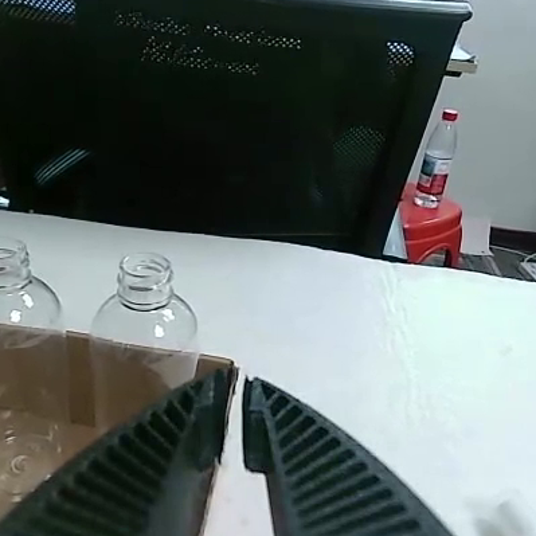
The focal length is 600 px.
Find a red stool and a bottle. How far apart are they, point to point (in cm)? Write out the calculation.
Red stool: at (430, 230), depth ≈ 138.5 cm
Bottle: at (442, 140), depth ≈ 132.9 cm
Gap across the image ≈ 19.1 cm
Depth gap = 138.5 − 132.9 = 5.6 cm
Straight-line distance = √(gap across the image² + depth gap²) = √(19.1² + 5.6²) = 19.9 cm
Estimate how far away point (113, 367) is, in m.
0.22
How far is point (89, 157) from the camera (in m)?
0.60
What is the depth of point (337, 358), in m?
0.35
